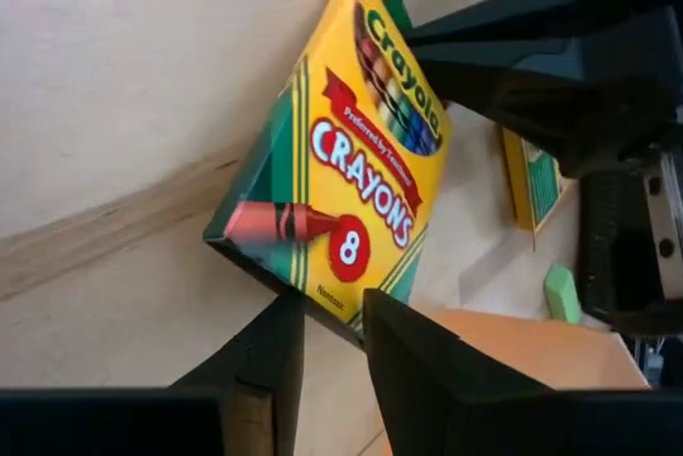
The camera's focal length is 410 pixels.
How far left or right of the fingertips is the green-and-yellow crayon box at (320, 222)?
0.004 m to the left
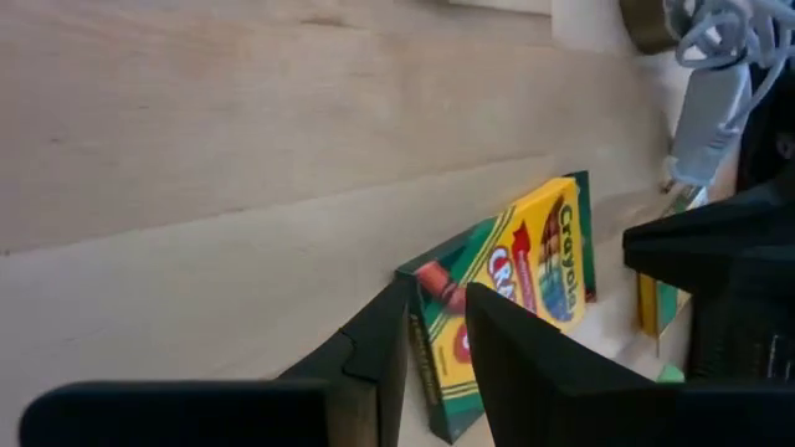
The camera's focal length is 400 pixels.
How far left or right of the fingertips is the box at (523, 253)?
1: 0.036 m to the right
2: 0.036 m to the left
1
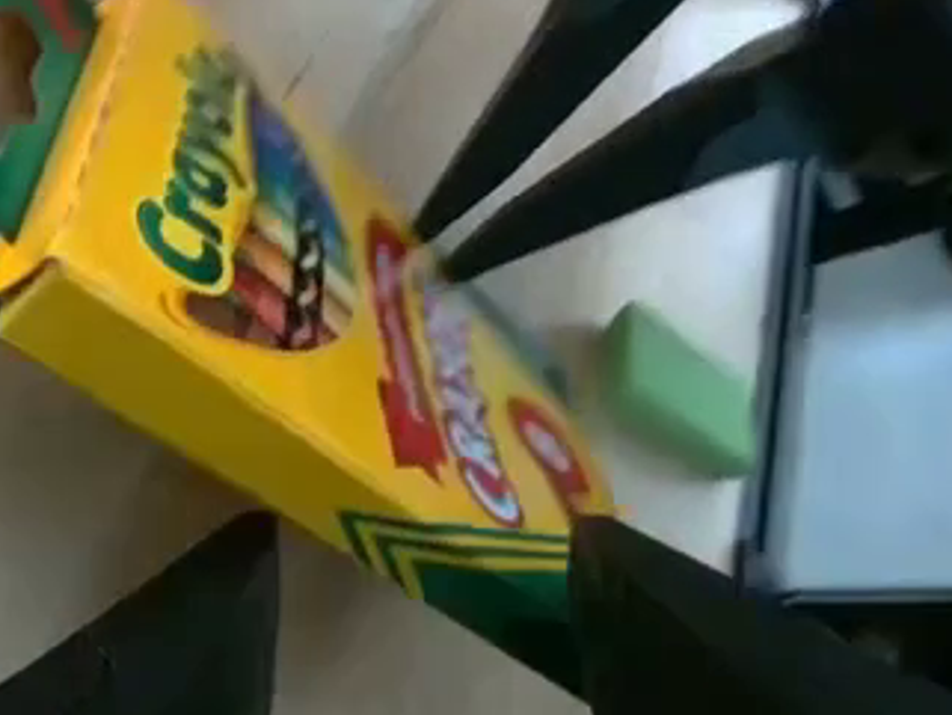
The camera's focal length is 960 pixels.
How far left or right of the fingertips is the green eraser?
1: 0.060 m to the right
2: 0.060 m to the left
1
